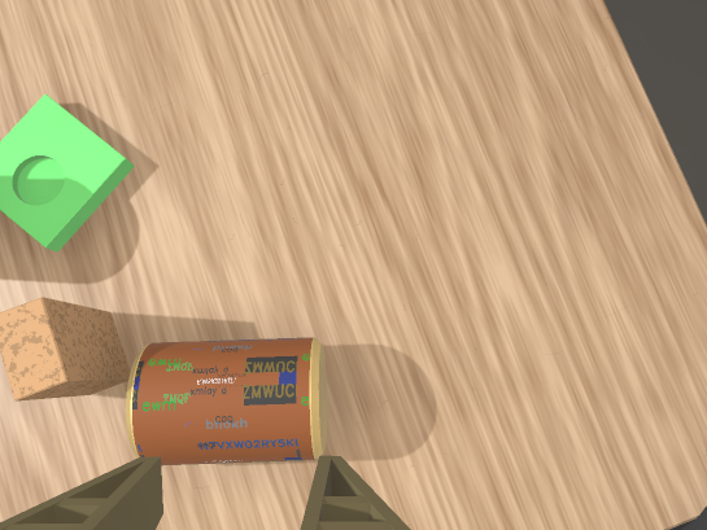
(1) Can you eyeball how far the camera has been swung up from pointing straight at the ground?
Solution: around 9 degrees
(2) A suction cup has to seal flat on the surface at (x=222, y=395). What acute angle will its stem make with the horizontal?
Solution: around 84 degrees
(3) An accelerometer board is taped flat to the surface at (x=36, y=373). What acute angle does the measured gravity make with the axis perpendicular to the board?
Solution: around 0 degrees
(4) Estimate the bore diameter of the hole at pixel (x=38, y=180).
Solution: around 0.035 metres
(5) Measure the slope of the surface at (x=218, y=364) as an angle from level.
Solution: around 36 degrees
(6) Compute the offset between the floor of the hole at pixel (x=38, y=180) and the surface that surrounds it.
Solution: around 0.007 metres
